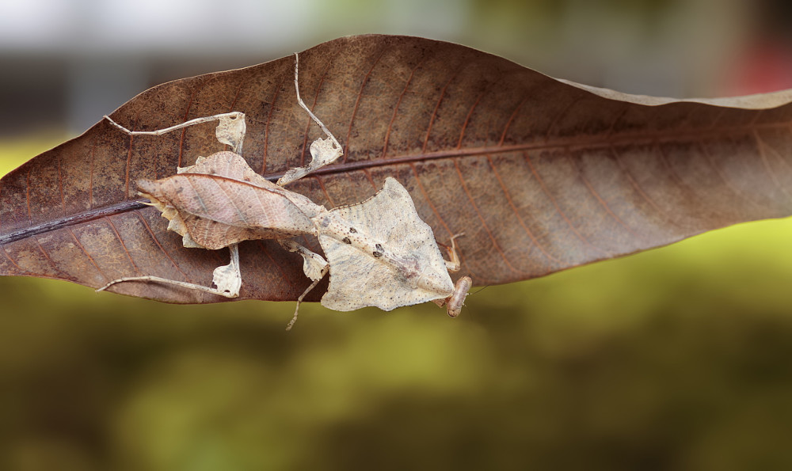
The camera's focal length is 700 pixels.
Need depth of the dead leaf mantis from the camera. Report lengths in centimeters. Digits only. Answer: 12.5
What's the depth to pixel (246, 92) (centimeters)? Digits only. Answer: 12.1
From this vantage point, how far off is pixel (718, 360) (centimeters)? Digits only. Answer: 12.2
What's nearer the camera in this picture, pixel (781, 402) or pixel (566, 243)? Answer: pixel (781, 402)
